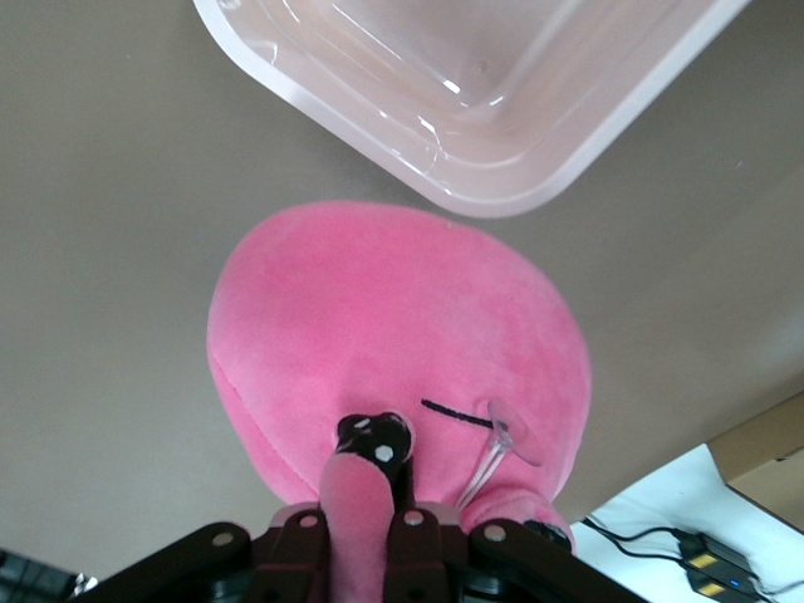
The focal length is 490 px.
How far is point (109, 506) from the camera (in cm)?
76.5
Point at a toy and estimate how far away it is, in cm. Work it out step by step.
Position in the image: (390, 320)
Endpoints: (239, 435), (576, 325)
Apparent span = sqrt((576 - 239)^2 + (435 - 325)^2) = 354 px
Real span: about 15.9 cm
Distance from the camera = focal length * real span / apparent span = 490 * 15.9 / 354 = 22.0 cm
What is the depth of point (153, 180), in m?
0.45
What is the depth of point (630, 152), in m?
0.40
